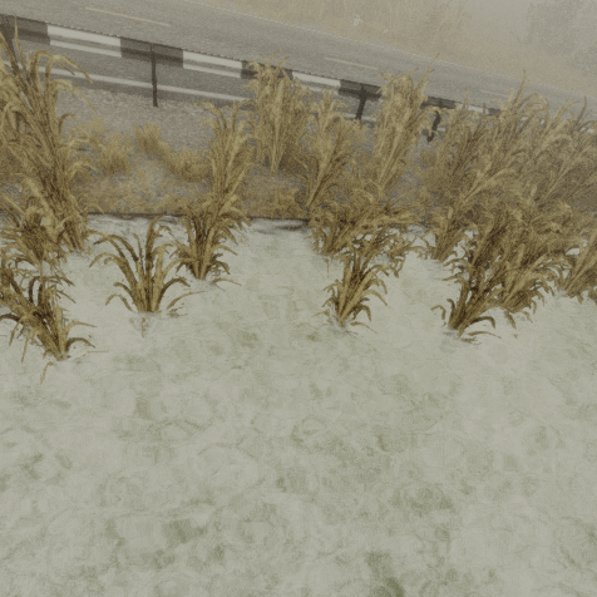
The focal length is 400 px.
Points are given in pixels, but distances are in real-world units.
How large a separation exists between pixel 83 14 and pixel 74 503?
1032 cm

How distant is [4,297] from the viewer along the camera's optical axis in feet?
14.3

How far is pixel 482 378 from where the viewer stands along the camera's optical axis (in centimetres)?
558

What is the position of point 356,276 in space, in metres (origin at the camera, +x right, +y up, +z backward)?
(0.71, 0.25, -4.73)

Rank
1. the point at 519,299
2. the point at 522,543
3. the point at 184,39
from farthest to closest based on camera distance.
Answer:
the point at 184,39 → the point at 519,299 → the point at 522,543

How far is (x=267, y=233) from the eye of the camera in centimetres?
632

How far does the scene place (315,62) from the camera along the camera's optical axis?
37.1 ft

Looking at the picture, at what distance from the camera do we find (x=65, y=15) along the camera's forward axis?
30.5ft

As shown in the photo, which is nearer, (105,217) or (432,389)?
(432,389)

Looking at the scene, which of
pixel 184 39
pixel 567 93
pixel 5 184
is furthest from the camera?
pixel 567 93

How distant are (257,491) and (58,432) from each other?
2.00 meters

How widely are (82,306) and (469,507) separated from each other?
5.13 meters

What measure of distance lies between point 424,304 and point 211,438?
403cm

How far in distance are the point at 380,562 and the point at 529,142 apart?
27.4 ft

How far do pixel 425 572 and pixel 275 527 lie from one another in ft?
4.98

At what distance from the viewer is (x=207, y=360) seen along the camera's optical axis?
496cm

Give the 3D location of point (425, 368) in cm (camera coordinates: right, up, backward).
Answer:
(183, -100, -552)

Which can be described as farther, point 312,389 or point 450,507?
point 312,389

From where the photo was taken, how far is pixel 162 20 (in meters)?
10.7

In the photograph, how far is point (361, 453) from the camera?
4.42 meters

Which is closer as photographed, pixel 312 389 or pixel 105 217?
pixel 312 389

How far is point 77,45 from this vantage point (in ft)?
23.4

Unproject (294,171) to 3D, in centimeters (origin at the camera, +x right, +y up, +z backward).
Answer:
(-4, 213, -695)
